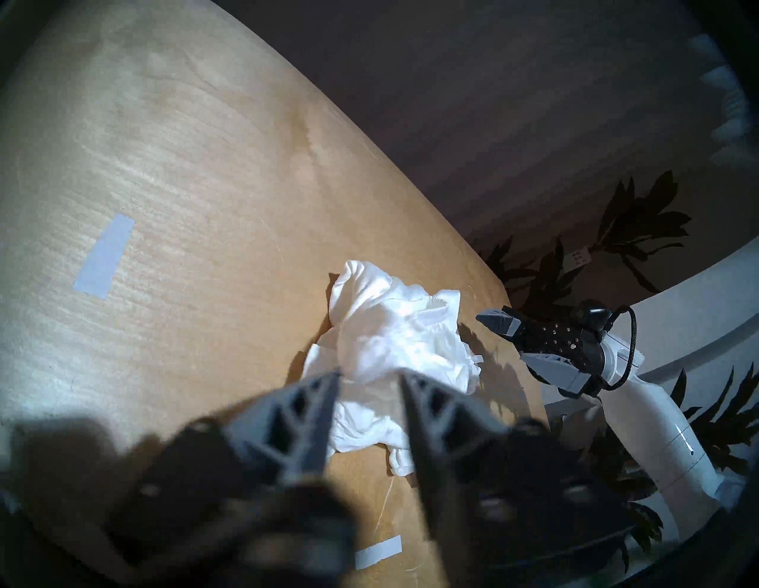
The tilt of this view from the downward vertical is 59 deg.
